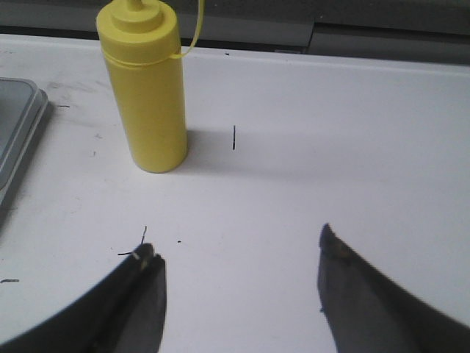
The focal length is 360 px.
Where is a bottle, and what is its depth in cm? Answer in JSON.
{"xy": [137, 29], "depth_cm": 26.2}
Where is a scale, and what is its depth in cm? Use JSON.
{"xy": [23, 102], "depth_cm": 38.9}
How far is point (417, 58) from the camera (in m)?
0.539
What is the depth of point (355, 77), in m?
0.508
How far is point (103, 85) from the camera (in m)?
0.464
